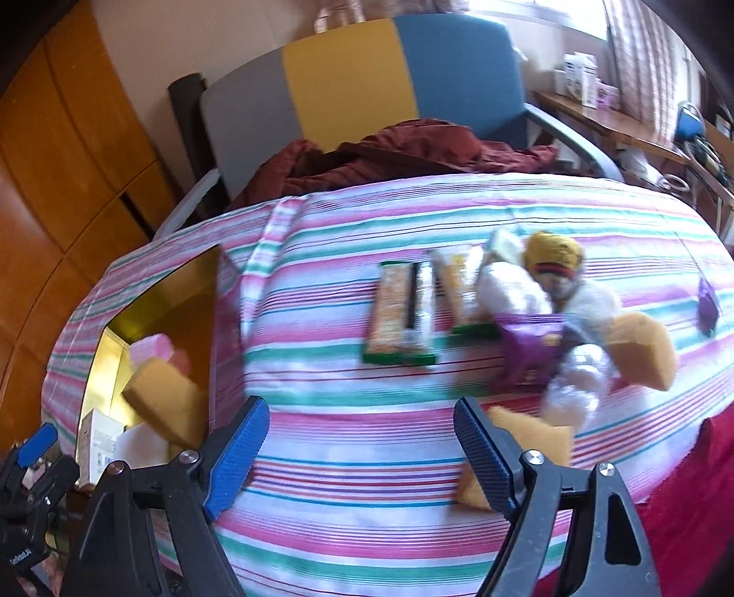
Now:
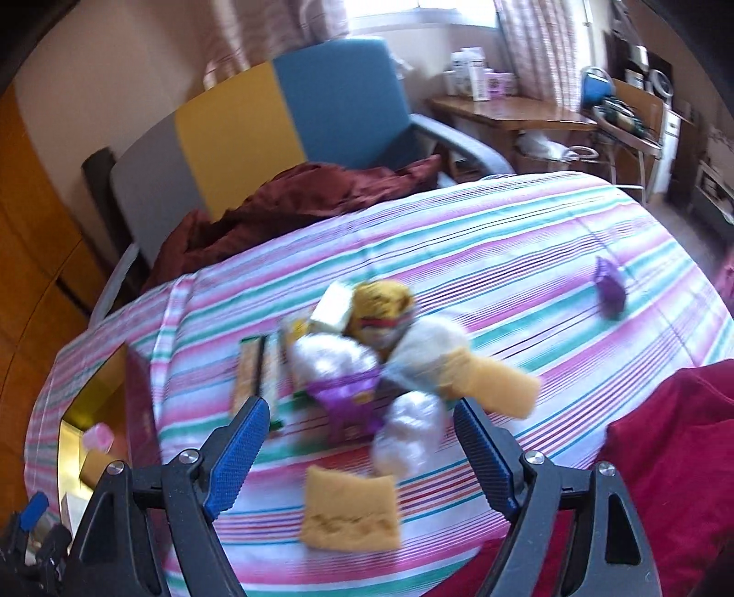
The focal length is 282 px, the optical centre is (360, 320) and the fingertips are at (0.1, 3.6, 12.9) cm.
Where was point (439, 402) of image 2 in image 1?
[610, 360]
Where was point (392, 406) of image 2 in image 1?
[569, 355]
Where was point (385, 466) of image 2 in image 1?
[560, 416]
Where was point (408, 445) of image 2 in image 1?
[587, 395]
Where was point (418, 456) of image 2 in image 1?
[593, 409]
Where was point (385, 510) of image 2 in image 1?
[560, 463]
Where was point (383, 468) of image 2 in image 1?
[557, 418]
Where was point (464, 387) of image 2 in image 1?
[643, 345]
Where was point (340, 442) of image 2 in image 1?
[508, 388]
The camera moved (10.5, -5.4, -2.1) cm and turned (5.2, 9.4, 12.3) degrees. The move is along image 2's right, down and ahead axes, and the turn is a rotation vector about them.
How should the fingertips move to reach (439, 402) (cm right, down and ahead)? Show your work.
Same point in image 1: (610, 360)
Lens distortion: too large to triangulate
Estimated depth ≈ 19.5 cm
Right of the camera ≈ 5.8 cm
Down from the camera ≈ 6.0 cm
From the fingertips = (right, down, depth) - fingertips = (5.8, 6.0, 19.5) - (0.1, 3.6, 12.9) = (5.7, 2.4, 6.6) cm
Between the fingers? no
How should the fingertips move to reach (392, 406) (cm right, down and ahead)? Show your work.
Same point in image 1: (569, 355)
Lens distortion: too large to triangulate
Estimated depth ≈ 20.6 cm
Right of the camera ≈ 2.4 cm
Down from the camera ≈ 6.5 cm
From the fingertips = (right, down, depth) - fingertips = (2.4, 6.5, 20.6) - (0.1, 3.6, 12.9) = (2.3, 2.9, 7.7) cm
Between the fingers? no
